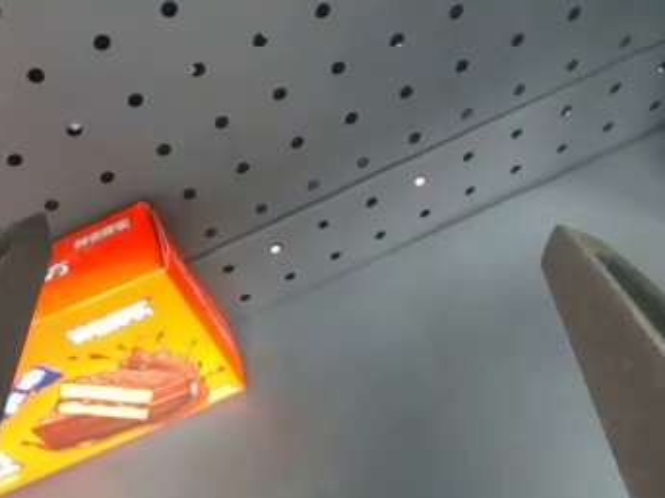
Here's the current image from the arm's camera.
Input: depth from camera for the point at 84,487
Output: approximately 11.3 in
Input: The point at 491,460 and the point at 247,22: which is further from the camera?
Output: the point at 491,460
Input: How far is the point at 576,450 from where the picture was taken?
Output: approximately 10.3 in
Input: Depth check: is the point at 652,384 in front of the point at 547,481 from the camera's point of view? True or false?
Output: true
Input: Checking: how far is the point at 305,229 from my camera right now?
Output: approximately 12.0 in
